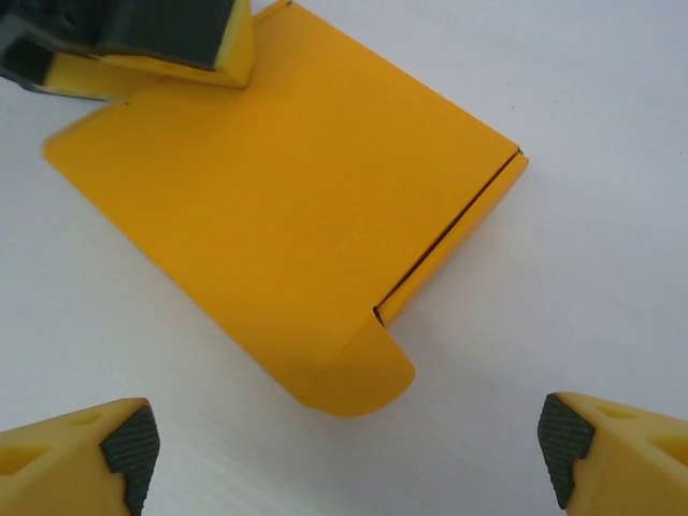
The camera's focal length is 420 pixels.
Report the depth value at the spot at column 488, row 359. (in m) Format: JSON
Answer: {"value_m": 0.188}
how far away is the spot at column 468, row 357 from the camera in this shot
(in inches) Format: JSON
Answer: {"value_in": 7.4}
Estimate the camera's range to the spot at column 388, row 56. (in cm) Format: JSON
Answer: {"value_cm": 26.6}
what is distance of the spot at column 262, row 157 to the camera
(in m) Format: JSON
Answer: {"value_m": 0.172}
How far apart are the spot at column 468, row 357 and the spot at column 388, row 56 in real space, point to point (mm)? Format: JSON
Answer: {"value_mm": 191}
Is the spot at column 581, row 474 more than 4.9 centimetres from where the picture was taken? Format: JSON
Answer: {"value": true}
